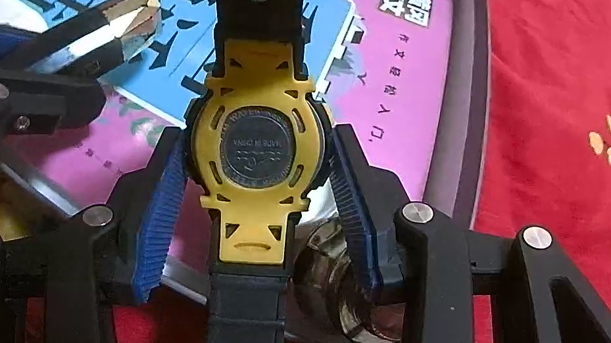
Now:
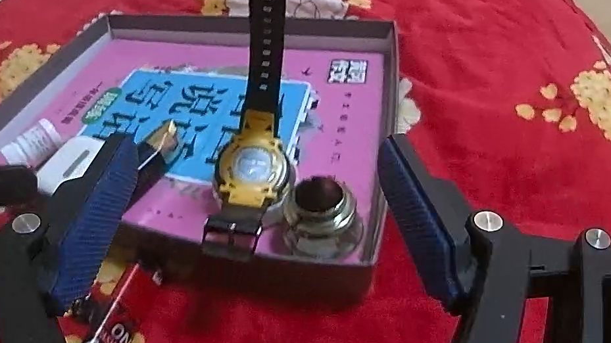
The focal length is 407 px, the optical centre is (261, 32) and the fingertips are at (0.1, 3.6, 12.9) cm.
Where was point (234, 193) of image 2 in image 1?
[229, 211]
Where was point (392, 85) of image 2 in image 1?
[463, 45]
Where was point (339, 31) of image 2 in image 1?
out of view
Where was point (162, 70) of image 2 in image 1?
out of view
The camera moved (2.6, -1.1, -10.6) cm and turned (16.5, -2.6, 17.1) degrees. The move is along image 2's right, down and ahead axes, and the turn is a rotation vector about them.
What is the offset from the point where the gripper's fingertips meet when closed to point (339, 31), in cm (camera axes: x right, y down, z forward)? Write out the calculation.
Match in image 1: out of view, so can't triangulate
Depth ≈ 35.3 cm
Right of the camera = (x - centre x) · depth / focal length = (339 - 261) · 35.3 / 407 = 6.8 cm
Down from the camera = (y - centre y) · depth / focal length = (31 - 32) · 35.3 / 407 = -0.1 cm
From the fingertips = (right, down, depth) - fingertips = (6.8, -0.1, 35.3) - (0.1, 3.6, 12.9) = (6.7, -3.7, 22.4) cm
Would the fingertips close on that exact spot? no
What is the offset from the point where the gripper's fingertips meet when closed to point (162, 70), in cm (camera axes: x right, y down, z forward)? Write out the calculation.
Match in image 1: out of view, so can't triangulate
Depth ≈ 36.7 cm
Right of the camera ≈ -9.1 cm
Down from the camera ≈ 3.5 cm
From the fingertips = (right, down, depth) - fingertips = (-9.1, 3.5, 36.7) - (0.1, 3.6, 12.9) = (-9.2, -0.1, 23.8) cm
Would the fingertips close on that exact spot? no
